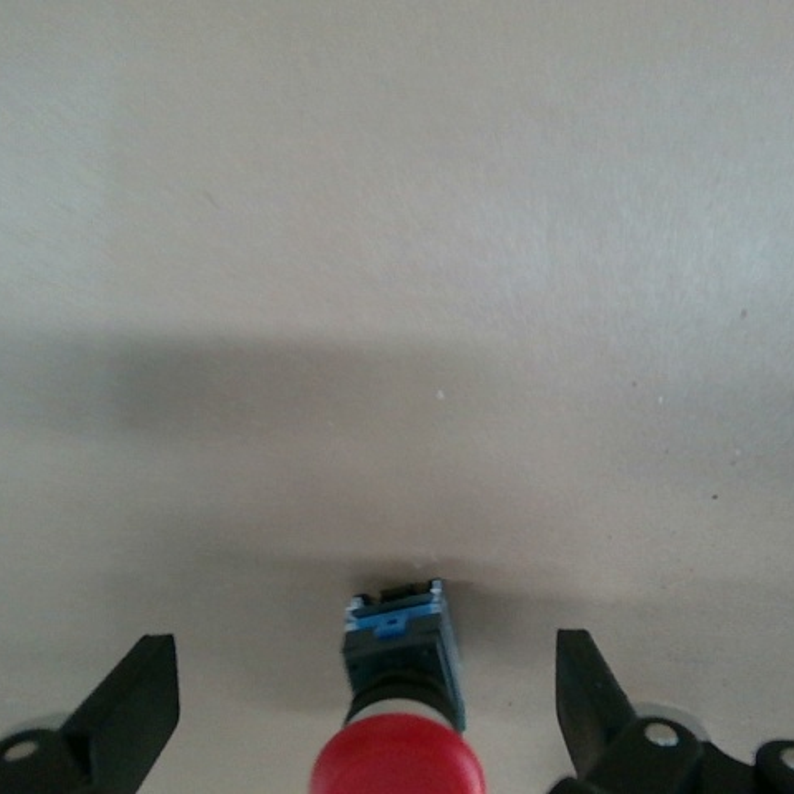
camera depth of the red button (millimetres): 132
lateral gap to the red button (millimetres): right: 6
